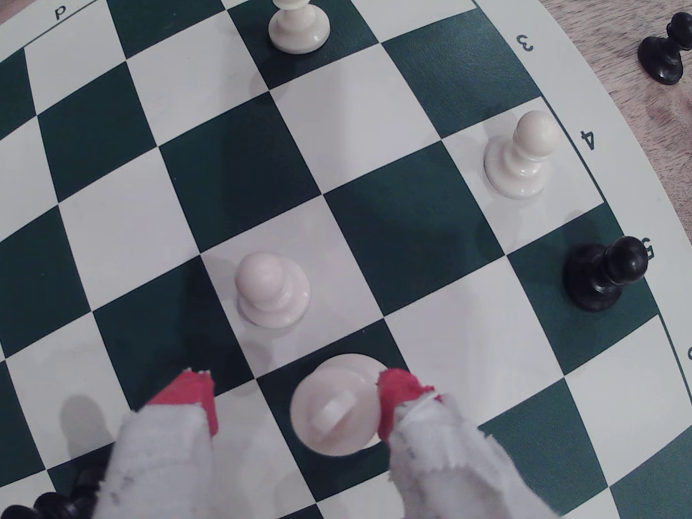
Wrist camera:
Say the depth of the spot at pixel column 256, row 232. Use millimetres. Format: JSON

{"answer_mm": 158}

Say how far the spot at pixel column 556, row 374 is from the spot at pixel column 210, row 238. Use millimetres. Format: JSON

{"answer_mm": 100}

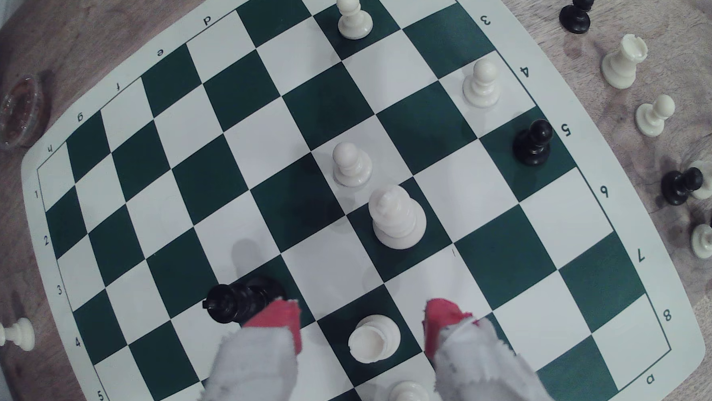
Say the depth of the spot at pixel column 656, row 378. Use millimetres. Format: JSON

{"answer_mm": 192}

Say how far the spot at pixel column 548, row 143 is from the spot at pixel column 656, row 378. Use millimetres. Format: JSON

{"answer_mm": 134}

